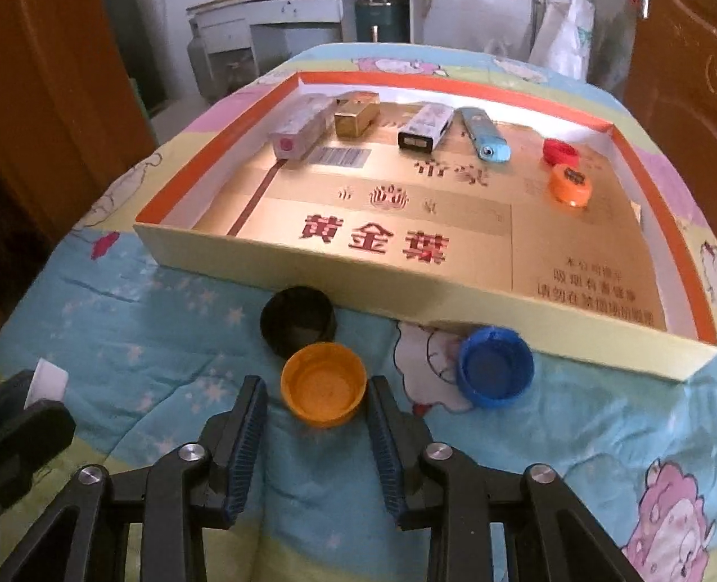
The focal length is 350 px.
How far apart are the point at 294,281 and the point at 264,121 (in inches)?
6.75

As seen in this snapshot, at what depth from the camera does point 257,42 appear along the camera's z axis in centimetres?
145.2

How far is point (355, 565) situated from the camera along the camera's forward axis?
0.088m

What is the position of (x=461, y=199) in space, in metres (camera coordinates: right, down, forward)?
(0.060, -0.052, 0.190)

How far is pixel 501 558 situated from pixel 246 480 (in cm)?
9.2

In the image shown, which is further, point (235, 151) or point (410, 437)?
point (235, 151)

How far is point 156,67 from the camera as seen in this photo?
1.986 metres

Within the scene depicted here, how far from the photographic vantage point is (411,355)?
13.6 centimetres

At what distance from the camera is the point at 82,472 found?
5.5 cm

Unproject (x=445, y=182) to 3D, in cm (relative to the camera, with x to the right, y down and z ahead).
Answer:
(5.3, -6.5, 19.9)

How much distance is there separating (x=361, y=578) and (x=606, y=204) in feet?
0.818

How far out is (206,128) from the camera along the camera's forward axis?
27.8 cm

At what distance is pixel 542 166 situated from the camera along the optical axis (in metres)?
0.215

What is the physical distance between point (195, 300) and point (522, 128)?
287mm

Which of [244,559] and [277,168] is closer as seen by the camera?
[244,559]

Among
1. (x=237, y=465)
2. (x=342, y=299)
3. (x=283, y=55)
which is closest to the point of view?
(x=237, y=465)

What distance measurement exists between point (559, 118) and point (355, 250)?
23.5 cm

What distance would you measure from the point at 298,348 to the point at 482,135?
0.192 metres

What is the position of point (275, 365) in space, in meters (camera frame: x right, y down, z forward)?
(-0.033, 0.030, 0.136)

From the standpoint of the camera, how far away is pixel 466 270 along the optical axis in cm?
16.2

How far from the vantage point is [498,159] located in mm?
211

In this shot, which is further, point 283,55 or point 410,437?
point 283,55

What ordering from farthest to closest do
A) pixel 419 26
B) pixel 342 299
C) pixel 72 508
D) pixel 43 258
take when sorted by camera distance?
pixel 419 26
pixel 43 258
pixel 342 299
pixel 72 508
